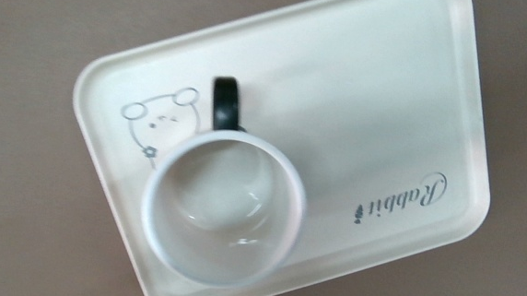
Operator: Find the true width of the tray.
Options: 2.746 m | 0.645 m | 0.313 m | 1.331 m
Robot: 0.313 m
Operator: Depth to the cup, please.
Options: 0.074 m | 0.148 m | 0.296 m | 0.037 m
Robot: 0.296 m
